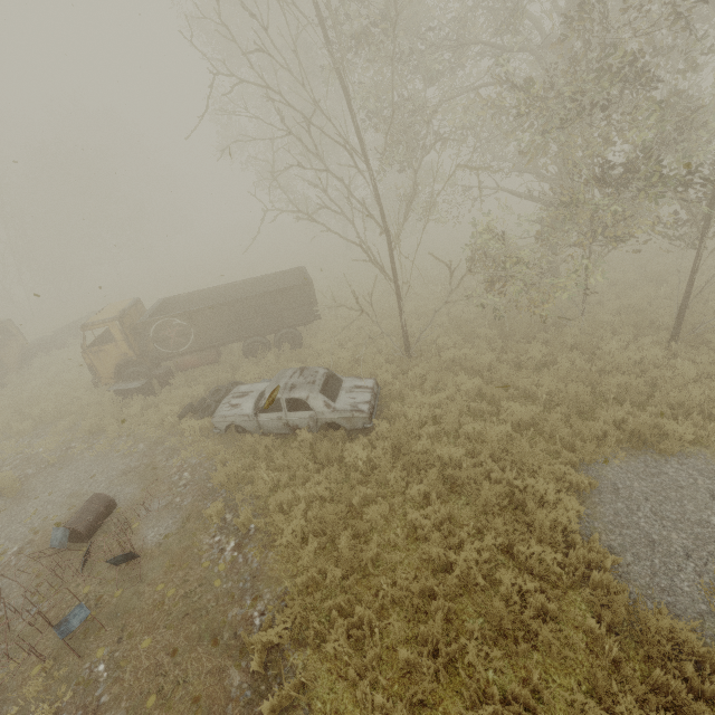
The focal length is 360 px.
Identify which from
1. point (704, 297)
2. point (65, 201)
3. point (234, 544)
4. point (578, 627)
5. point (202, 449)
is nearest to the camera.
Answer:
point (578, 627)

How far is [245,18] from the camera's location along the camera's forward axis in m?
16.9

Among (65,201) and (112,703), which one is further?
(65,201)

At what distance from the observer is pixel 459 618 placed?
505cm

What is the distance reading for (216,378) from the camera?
495 inches

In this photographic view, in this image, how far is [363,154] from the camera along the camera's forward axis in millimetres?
8703

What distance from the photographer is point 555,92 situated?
8.56 metres

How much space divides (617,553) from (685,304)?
7.03 metres

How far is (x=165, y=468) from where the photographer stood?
29.7ft

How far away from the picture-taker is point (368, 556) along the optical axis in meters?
5.72

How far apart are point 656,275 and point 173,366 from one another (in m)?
17.7

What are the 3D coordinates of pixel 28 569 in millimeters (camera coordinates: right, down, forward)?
(-6032, 3882, 6555)

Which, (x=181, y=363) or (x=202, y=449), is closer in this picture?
(x=202, y=449)

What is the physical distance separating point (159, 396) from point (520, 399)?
1112 centimetres

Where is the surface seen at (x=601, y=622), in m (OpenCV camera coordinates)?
(3.23, 3.51, 4.73)

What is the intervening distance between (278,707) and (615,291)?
14.7m

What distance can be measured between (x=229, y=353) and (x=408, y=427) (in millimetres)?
9039

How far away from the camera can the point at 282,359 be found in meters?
12.1

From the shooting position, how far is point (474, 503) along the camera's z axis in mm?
6020

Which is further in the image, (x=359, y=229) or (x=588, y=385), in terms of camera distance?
(x=359, y=229)

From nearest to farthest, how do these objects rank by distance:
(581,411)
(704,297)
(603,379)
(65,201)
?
(581,411) → (603,379) → (704,297) → (65,201)
